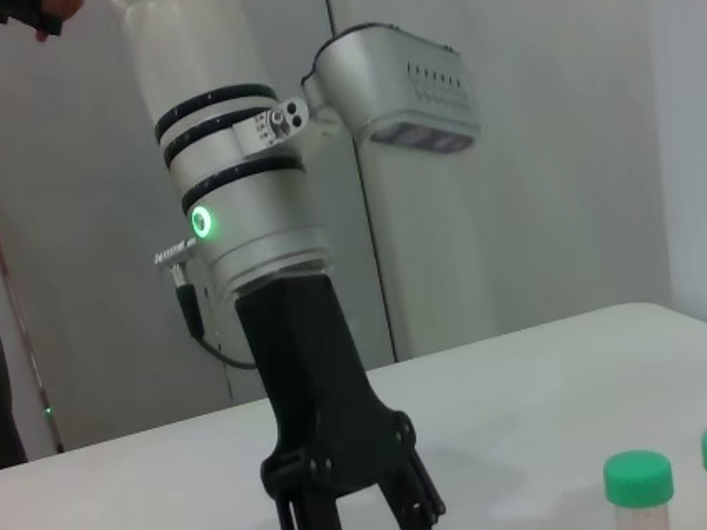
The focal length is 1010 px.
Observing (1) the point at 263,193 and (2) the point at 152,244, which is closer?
(1) the point at 263,193

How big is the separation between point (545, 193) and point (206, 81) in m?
0.780

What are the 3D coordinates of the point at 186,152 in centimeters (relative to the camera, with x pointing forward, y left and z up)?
(40.5, 6.5, 4.4)

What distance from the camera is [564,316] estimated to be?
3.819ft

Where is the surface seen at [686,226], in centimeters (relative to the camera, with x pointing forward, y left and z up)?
(78.3, -26.1, 3.0)

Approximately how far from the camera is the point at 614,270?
1.034 meters

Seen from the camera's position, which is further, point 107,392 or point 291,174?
point 107,392

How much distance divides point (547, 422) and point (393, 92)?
0.328 m

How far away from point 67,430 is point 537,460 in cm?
138.1

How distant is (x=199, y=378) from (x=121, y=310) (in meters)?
0.182

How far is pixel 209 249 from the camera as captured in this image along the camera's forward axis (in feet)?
1.306

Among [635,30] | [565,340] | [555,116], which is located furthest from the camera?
[555,116]

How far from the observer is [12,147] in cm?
168.9

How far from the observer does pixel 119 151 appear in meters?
1.710

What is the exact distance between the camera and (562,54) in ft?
3.409

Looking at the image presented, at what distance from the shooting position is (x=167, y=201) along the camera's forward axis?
1.736m

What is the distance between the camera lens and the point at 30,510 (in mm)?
630

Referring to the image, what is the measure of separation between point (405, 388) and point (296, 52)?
3.555ft

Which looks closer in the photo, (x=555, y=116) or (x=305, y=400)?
(x=305, y=400)

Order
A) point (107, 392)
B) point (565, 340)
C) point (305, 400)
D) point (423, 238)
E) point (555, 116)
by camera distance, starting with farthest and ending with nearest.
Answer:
1. point (107, 392)
2. point (423, 238)
3. point (555, 116)
4. point (565, 340)
5. point (305, 400)

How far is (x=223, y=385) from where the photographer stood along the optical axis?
5.974ft

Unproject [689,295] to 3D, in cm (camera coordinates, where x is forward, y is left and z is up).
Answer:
(80.0, -27.0, -2.4)

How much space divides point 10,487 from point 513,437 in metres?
0.327
